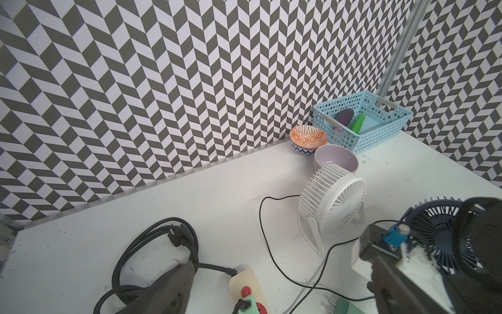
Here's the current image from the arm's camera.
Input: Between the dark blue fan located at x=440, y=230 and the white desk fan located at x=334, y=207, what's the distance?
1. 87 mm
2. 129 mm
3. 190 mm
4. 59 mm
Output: 3
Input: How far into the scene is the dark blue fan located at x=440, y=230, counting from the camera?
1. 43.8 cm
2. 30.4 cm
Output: 2
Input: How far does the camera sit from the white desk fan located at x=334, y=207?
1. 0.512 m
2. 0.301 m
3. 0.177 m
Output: 2
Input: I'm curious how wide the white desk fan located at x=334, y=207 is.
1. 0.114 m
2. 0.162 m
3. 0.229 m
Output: 2
